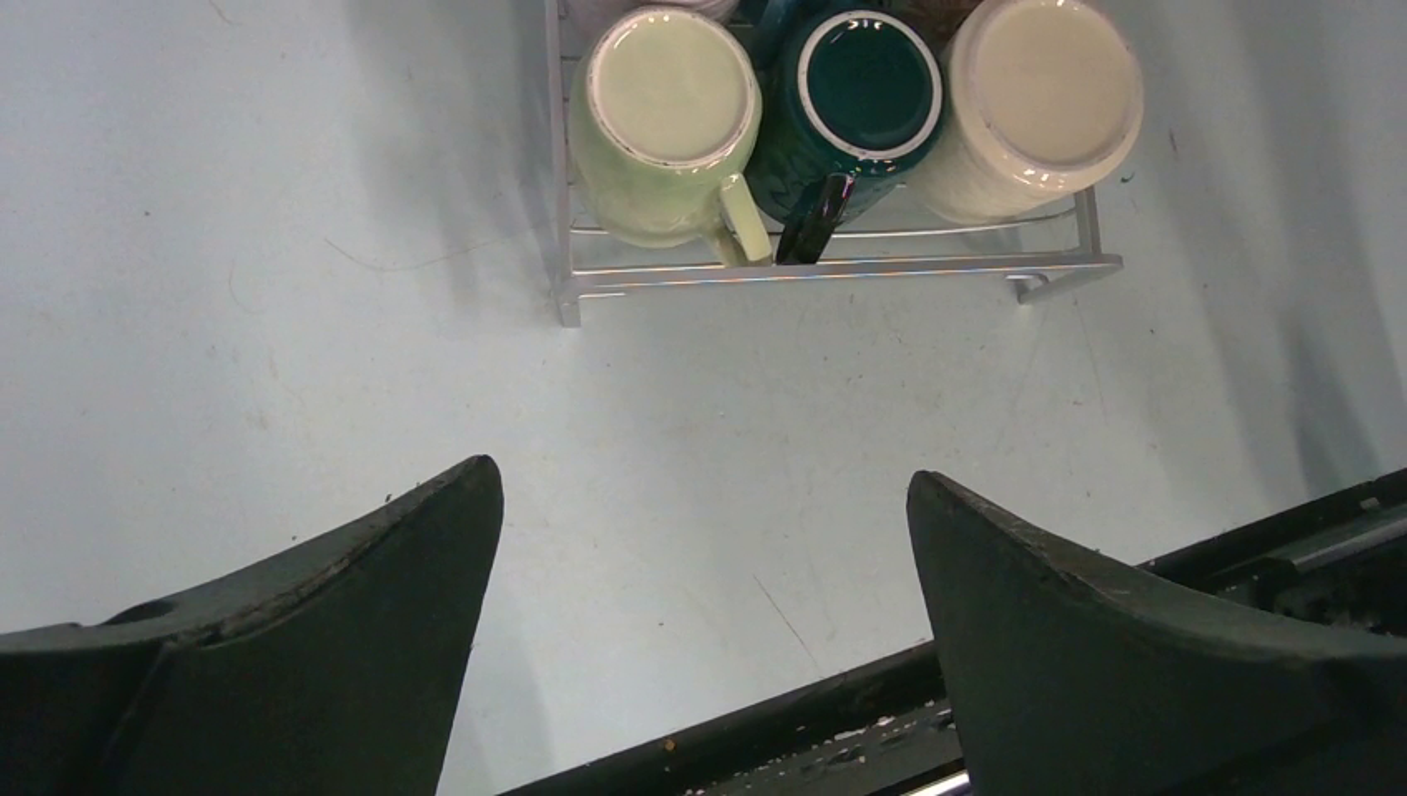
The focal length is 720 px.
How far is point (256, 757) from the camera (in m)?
0.07
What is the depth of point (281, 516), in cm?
39.0
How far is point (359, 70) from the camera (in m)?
0.41
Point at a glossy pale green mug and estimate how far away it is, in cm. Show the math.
Location: (666, 95)
Edge pixels: (569, 144), (756, 132)
Span in pixels = sqrt((756 - 569)**2 + (144 - 132)**2) = 187 px
Actual span ~ 8.4 cm
Distance from the camera = focal length * actual span / span in pixels = 720 * 8.4 / 187 = 32.3 cm
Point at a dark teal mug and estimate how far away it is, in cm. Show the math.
Location: (851, 108)
Edge pixels: (772, 69), (889, 191)
Span in pixels = sqrt((889 - 772)**2 + (191 - 69)**2) = 169 px
Actual span ~ 7.7 cm
Distance from the camera = focal length * actual span / span in pixels = 720 * 7.7 / 169 = 32.8 cm
